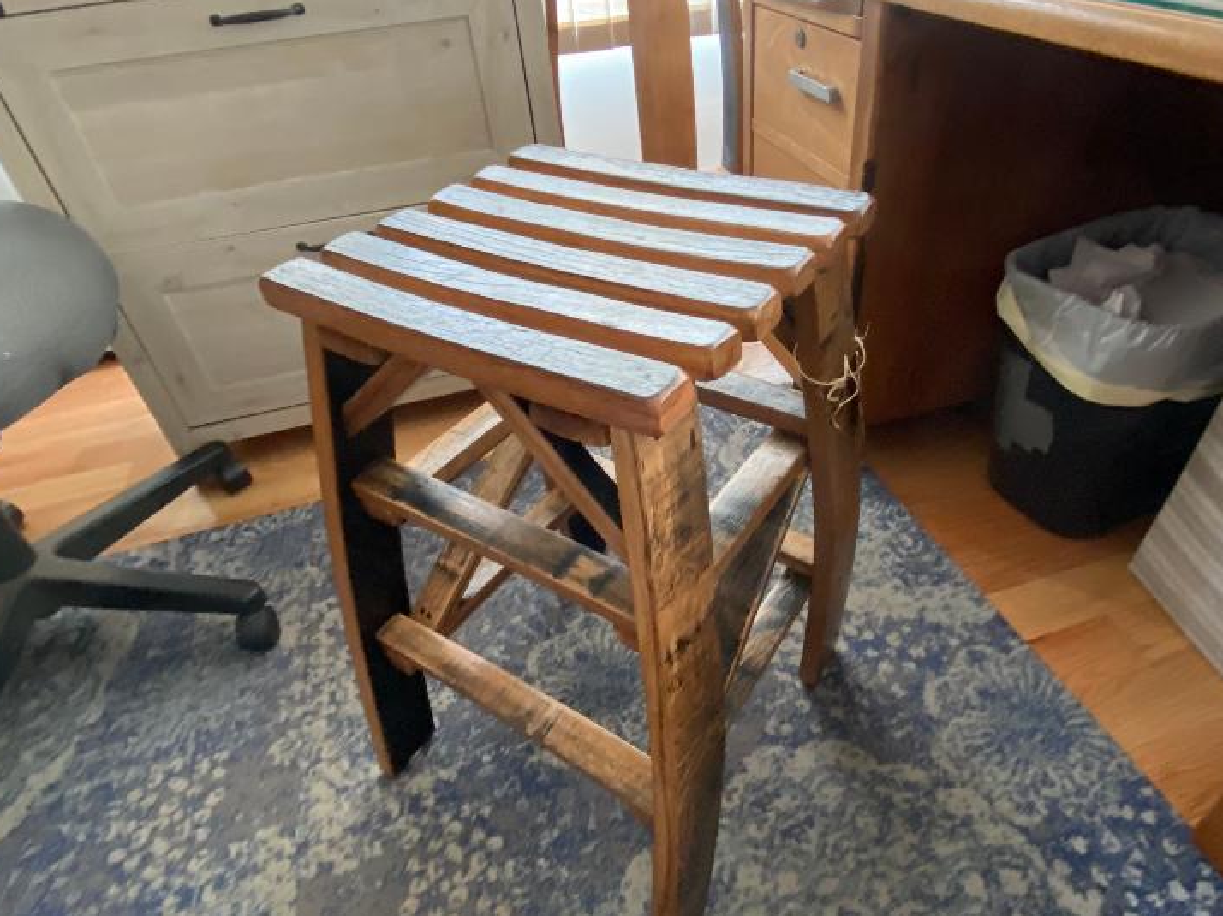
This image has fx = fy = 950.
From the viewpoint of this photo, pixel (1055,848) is 852 mm away.
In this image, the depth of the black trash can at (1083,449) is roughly 1056 mm.
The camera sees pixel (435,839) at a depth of 896 mm.
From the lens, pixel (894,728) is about 955 mm away.
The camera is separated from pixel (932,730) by 950 mm.
